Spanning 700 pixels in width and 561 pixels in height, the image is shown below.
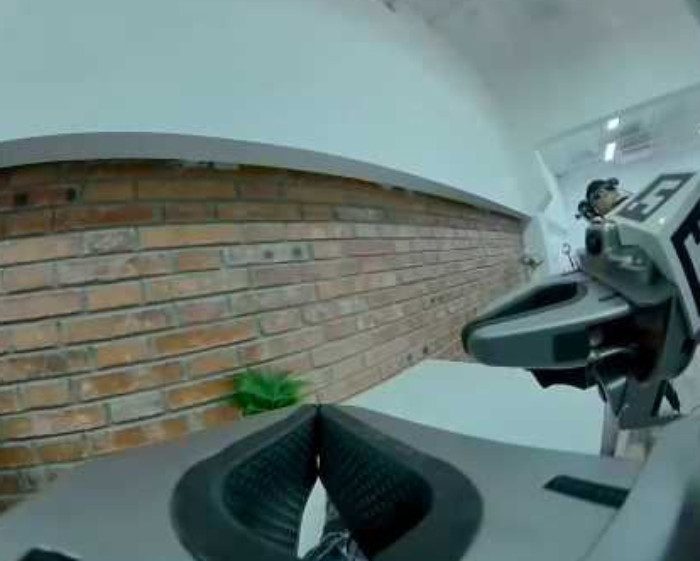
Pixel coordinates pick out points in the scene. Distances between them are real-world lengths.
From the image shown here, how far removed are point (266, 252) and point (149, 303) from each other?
309 millimetres

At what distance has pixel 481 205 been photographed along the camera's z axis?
1.497 metres

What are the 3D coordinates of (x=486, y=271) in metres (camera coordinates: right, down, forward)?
(0.859, -0.060, 1.546)

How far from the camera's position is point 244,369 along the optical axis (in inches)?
22.01

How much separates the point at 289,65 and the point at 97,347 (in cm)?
86.0

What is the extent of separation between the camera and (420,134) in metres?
0.965

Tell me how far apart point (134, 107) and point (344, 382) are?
86.4 centimetres

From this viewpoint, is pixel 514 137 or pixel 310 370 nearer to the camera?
pixel 310 370

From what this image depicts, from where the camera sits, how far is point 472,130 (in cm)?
139.6

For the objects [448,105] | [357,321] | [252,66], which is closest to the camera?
[252,66]

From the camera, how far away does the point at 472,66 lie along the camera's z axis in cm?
196.9

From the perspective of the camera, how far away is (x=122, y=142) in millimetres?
349

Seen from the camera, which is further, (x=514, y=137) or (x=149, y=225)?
(x=514, y=137)

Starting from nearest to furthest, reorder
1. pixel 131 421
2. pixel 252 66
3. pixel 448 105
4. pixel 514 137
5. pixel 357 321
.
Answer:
pixel 131 421
pixel 252 66
pixel 357 321
pixel 448 105
pixel 514 137

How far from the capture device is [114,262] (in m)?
0.405

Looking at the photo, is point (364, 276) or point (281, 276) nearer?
point (281, 276)

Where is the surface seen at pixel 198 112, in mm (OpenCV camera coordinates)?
(-305, -358, 420)

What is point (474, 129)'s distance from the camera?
141.7 cm

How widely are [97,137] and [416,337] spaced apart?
1.119 m

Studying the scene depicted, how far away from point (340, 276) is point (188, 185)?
0.497 meters

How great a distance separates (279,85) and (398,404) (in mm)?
925

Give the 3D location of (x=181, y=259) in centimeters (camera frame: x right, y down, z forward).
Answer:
(-37.7, -5.0, 50.0)

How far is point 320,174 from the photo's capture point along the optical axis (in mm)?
789
